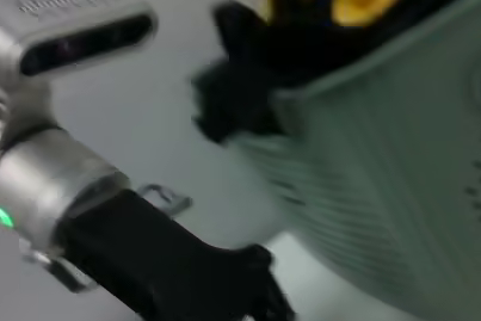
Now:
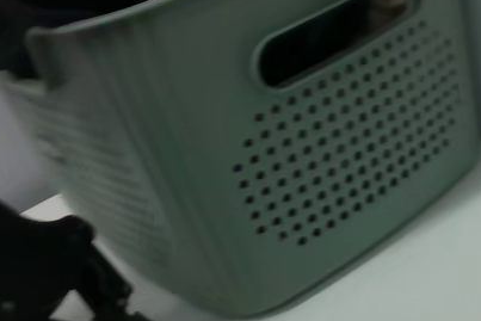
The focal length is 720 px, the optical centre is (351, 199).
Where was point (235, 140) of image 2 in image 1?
[465, 164]
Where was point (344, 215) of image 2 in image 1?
out of view
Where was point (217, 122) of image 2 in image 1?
[449, 150]
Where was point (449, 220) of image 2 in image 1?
out of view
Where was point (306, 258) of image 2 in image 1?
out of view
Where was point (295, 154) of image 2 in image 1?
out of view
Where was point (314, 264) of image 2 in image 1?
out of view
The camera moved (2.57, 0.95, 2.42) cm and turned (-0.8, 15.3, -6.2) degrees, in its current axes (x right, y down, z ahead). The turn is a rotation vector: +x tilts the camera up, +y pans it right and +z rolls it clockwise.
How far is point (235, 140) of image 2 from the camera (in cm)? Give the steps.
In image 1: (465, 164)
Lens distortion: small
Without the rotation = (465, 164) rotated by (0.8, -15.3, 6.2) degrees = (276, 156)
Shift in x = 276 − 235 = 41 px
Pixels from centre = 276 − 351 = -75 px
Depth = (focal length × move right − pixels from centre × move ahead) ÷ shift = (720 × 2.57 − (-75) × 2.42) ÷ 41 = (1850.4 − (-181.5)) ÷ 41 = 2031.9 ÷ 41 = 49.6 cm
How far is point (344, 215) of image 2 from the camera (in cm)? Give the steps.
In image 1: out of view, so can't triangulate
Depth ≈ 58.8 cm
